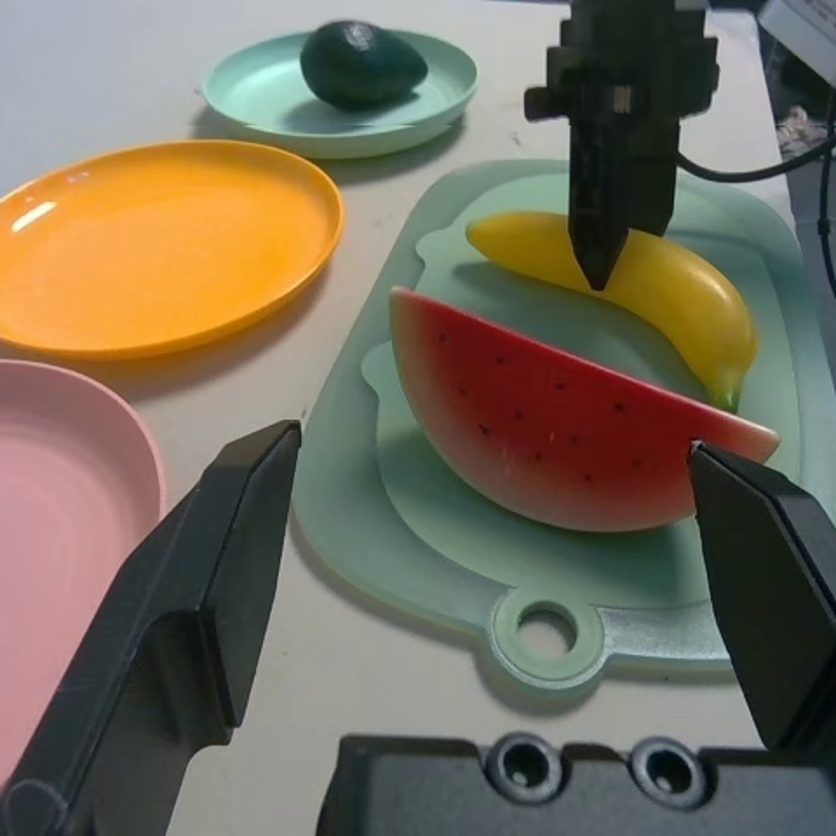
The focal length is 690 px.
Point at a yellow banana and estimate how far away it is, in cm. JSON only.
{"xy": [664, 283], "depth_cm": 31.0}
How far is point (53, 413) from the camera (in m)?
0.272
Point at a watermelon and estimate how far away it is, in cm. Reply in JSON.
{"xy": [570, 443], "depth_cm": 21.5}
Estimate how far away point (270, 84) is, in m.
0.512
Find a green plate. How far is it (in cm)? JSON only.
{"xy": [256, 87], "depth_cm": 50.7}
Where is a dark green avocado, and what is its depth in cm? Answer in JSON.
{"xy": [357, 68], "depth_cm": 45.2}
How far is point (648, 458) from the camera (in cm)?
20.6
